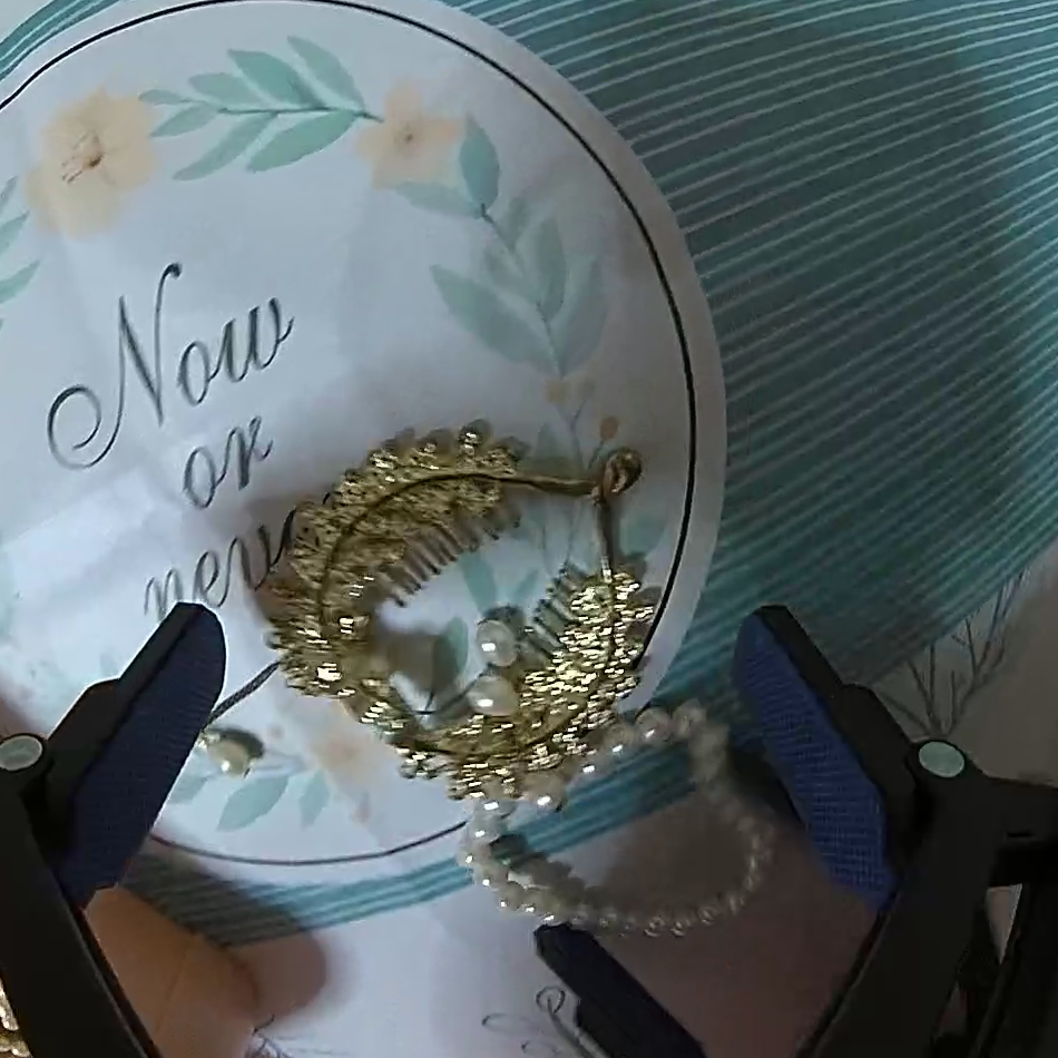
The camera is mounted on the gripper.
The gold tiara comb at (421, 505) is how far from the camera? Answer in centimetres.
It's 13 centimetres away.

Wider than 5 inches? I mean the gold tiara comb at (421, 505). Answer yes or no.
No.

